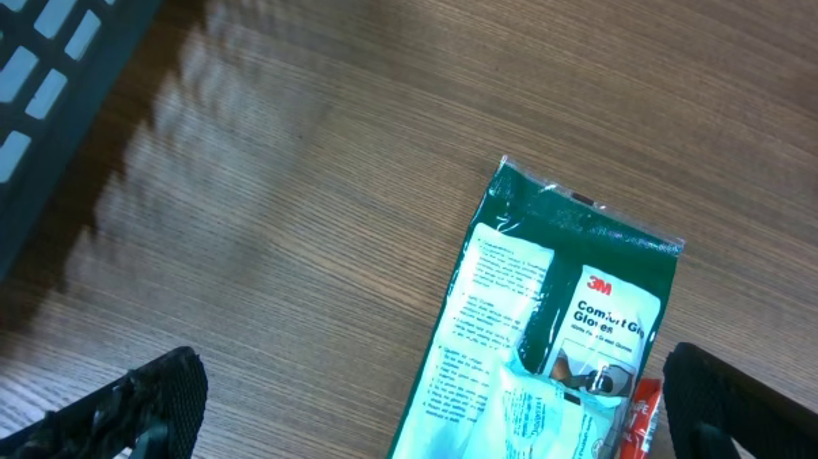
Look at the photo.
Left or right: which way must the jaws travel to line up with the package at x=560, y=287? right
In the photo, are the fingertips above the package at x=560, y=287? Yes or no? No
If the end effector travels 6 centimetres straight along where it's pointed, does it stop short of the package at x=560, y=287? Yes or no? Yes
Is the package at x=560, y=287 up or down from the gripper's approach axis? Down
